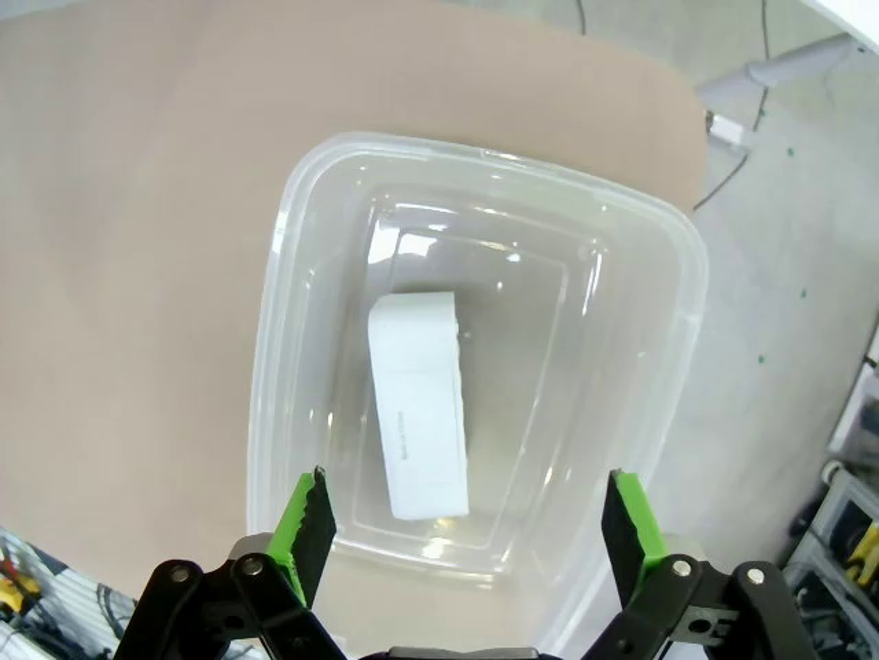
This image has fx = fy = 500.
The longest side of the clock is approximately 0.14m.
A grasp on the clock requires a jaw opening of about 0.05m.
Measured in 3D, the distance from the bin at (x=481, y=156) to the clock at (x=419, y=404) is 0.14m.
